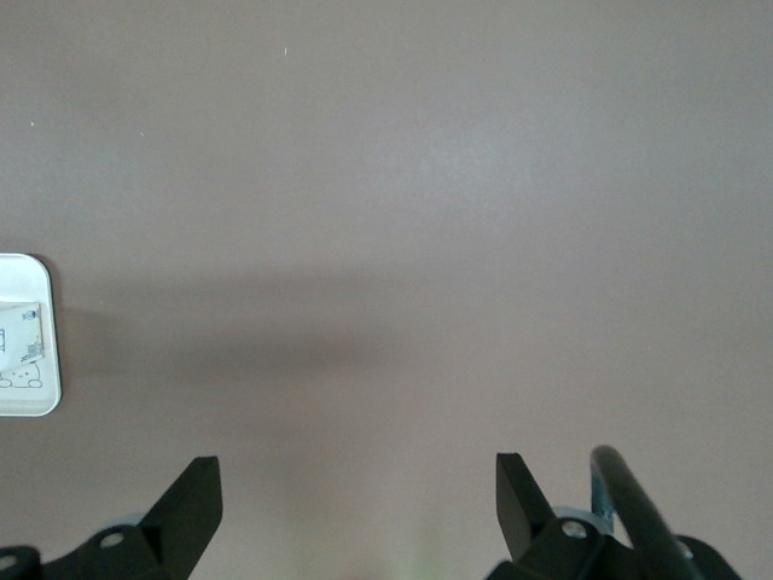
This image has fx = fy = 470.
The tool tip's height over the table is 0.44 metres.
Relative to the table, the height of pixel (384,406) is 0.00 metres.
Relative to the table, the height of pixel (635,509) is 0.50 metres.
